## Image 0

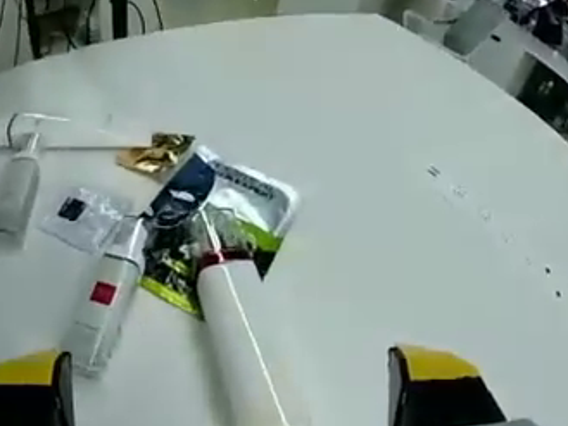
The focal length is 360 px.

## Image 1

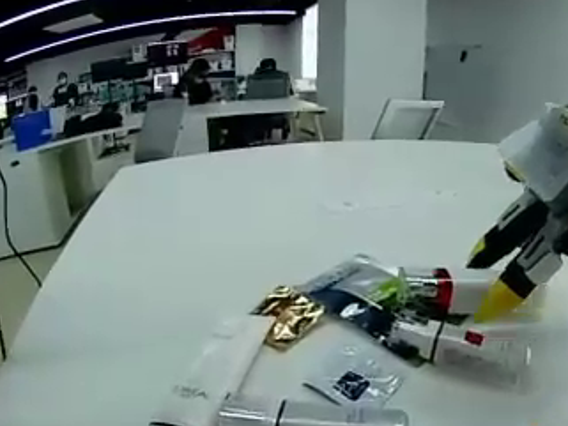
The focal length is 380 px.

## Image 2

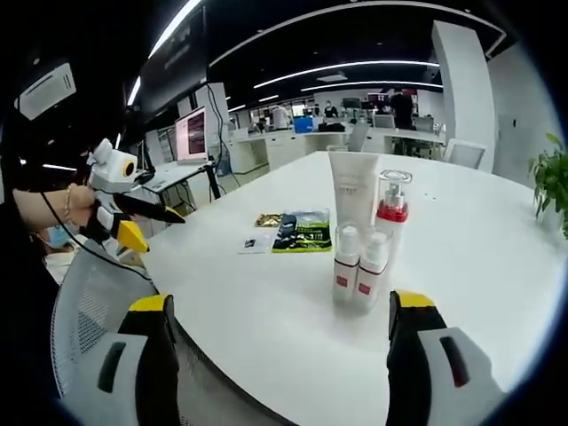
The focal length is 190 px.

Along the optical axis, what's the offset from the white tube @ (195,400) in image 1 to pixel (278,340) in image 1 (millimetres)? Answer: About 95 mm
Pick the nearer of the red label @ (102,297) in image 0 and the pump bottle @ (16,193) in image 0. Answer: The red label
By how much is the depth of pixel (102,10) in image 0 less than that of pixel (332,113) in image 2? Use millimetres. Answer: 3233 mm
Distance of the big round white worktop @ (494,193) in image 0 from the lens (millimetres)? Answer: About 447 mm
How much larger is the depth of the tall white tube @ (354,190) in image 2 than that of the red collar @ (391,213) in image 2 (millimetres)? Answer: About 29 mm
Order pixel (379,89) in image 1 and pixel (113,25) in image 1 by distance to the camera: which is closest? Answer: Pixel (379,89) in image 1
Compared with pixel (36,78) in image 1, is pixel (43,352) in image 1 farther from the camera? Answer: No
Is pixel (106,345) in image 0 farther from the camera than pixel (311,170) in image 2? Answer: No
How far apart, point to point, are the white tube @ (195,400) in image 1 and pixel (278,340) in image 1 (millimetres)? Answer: About 112 mm
